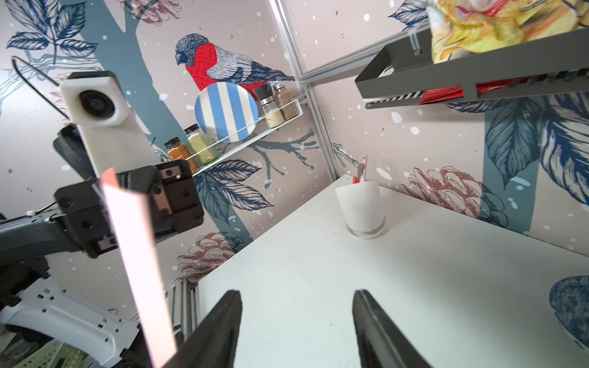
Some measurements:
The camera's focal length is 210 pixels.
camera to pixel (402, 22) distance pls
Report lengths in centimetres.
I'd say 45.5 centimetres.

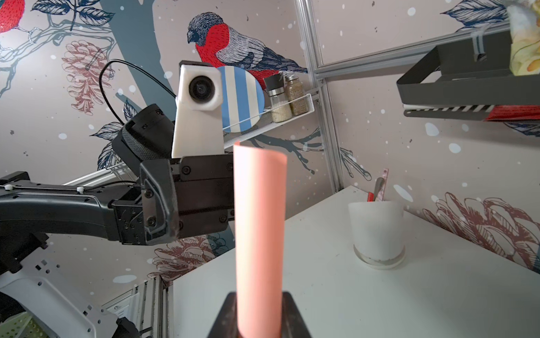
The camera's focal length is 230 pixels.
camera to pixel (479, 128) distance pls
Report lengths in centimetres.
I'd say 49.7 centimetres.

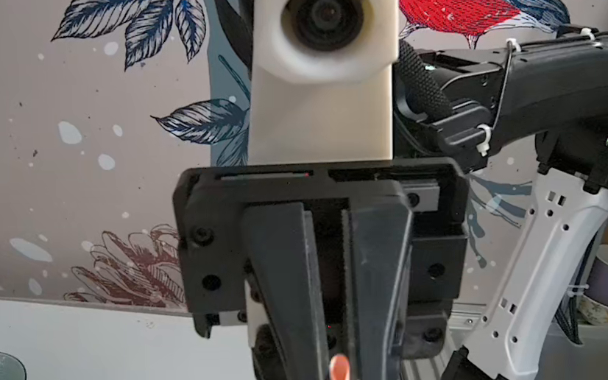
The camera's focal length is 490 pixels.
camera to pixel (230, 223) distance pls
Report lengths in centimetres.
I'd say 16.1 centimetres.

